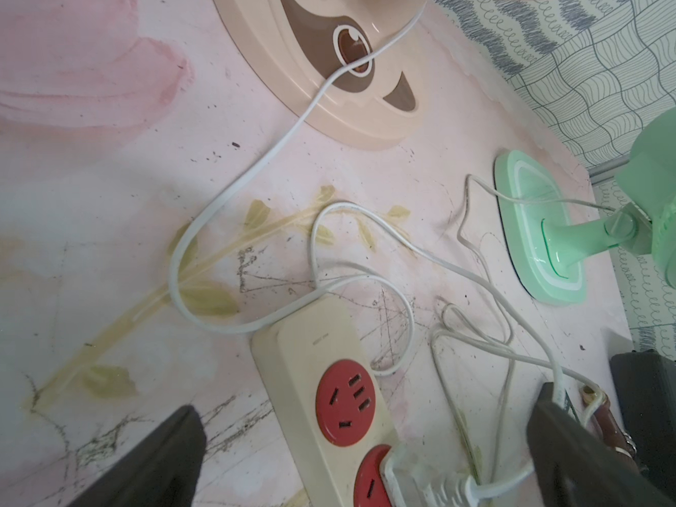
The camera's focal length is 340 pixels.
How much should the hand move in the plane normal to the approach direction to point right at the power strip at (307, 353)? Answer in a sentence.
Go 29 millimeters left and 39 millimeters down.
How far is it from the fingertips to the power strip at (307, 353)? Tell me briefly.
79 millimeters from the fingertips.
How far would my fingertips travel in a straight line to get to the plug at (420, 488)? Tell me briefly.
Something like 91 millimeters.
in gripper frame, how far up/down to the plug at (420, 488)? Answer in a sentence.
Move the gripper 83 millimeters down.
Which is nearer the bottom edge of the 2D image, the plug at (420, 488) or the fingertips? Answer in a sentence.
The plug at (420, 488) is closer to the bottom edge than the fingertips.
